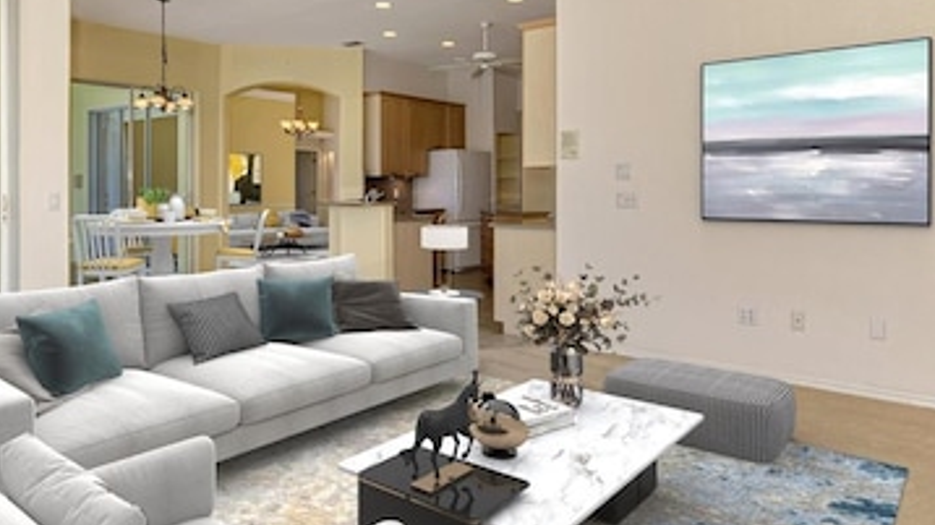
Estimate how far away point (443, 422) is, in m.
2.24
